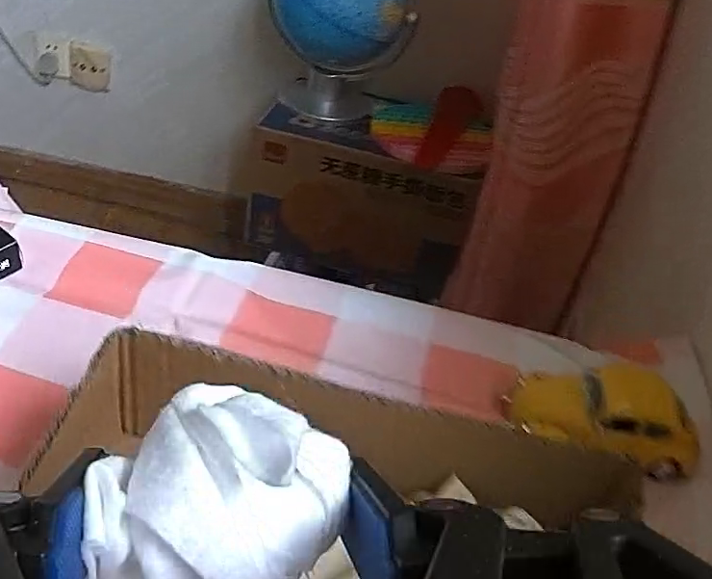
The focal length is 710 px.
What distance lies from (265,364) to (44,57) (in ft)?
4.069

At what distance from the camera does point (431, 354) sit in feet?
1.387

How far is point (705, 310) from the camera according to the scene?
0.487 meters

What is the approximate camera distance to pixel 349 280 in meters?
1.136

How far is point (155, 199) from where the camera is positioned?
4.593 feet

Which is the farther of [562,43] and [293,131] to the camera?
[293,131]

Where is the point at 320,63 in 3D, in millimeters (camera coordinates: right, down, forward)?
(-45, -335, 1033)

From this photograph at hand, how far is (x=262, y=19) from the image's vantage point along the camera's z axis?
117.0 centimetres

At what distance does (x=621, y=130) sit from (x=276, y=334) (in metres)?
0.527

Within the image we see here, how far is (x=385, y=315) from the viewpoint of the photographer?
44.1cm

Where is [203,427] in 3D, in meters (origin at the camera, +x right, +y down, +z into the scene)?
(-0.026, 0.024, 0.120)

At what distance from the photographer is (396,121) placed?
3.552 ft

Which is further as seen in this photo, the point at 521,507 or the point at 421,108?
the point at 421,108

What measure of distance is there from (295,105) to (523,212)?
1.459 feet

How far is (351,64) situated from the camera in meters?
1.027

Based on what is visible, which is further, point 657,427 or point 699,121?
point 699,121

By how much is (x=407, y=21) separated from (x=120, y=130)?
659mm

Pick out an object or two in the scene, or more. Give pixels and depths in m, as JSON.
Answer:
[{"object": "bundled white cloth", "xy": [227, 500], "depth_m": 0.117}]
